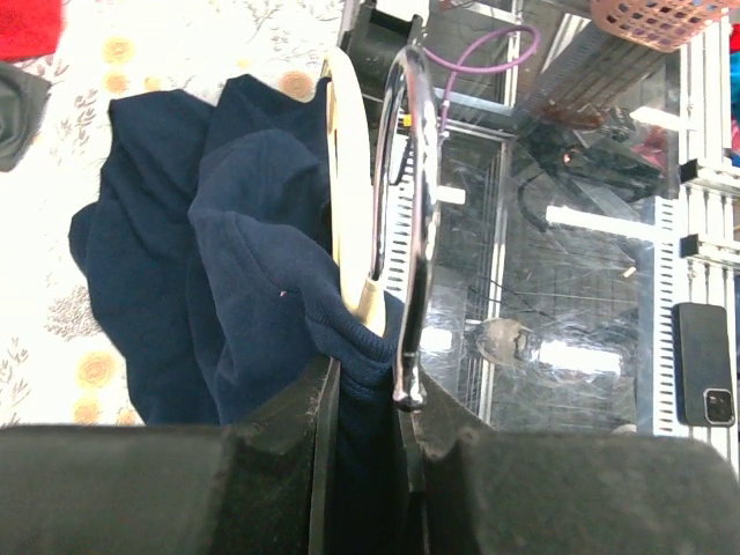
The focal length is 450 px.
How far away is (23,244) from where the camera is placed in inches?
17.77

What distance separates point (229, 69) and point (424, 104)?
525 millimetres

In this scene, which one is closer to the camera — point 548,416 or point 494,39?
point 548,416

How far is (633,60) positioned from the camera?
65.7cm

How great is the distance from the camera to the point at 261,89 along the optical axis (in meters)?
0.484

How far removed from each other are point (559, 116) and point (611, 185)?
11.9cm

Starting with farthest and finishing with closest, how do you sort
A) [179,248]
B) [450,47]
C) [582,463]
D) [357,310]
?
[450,47], [179,248], [357,310], [582,463]

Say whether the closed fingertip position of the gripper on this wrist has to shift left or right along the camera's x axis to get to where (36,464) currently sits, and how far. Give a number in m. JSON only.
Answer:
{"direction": "left", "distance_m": 0.021}

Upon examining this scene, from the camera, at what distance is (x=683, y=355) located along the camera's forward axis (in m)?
0.572

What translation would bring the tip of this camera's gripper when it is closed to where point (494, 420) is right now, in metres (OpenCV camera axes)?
(0.146, 0.141, 0.374)

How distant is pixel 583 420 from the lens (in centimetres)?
54.5

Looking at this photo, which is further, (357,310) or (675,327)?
(675,327)

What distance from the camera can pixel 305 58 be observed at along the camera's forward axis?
549mm

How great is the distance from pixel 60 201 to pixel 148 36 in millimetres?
217

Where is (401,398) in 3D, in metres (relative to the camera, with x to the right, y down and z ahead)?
(0.006, 0.023, 0.092)

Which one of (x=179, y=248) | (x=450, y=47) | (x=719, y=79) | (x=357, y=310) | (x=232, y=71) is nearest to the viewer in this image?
(x=357, y=310)

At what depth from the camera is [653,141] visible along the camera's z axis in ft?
2.097

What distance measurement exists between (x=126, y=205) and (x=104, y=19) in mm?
240

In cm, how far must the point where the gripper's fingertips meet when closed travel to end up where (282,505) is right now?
11.0

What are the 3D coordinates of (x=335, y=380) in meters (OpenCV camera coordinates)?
(-0.008, 0.022, 0.100)

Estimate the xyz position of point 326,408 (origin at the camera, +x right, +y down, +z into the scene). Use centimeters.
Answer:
(-0.9, 2.4, 8.6)

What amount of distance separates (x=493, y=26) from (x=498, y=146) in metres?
0.182

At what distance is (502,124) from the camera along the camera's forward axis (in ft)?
1.945

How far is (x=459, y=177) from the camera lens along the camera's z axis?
566mm

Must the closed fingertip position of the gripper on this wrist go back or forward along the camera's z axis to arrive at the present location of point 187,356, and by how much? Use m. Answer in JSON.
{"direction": "forward", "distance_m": 0.289}

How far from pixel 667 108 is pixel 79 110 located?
0.779m
